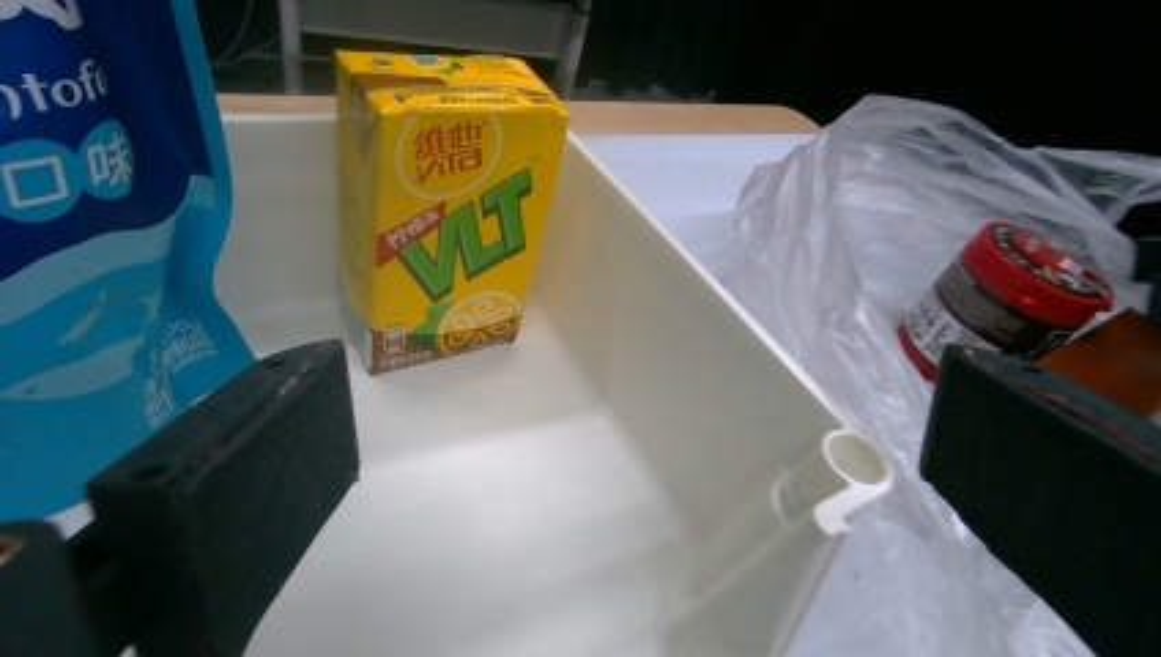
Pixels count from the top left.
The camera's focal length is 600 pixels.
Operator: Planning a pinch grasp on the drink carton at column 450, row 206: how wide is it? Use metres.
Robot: Approximately 0.071 metres.
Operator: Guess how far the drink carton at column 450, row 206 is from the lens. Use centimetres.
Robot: Its depth is about 19.3 centimetres.
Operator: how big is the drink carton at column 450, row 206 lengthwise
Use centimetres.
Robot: 10.9 centimetres, roughly.
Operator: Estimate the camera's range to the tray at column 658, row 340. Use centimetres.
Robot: Estimated at 21.1 centimetres.
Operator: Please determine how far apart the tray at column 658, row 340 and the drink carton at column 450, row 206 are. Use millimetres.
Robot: Best guess: 85 millimetres.
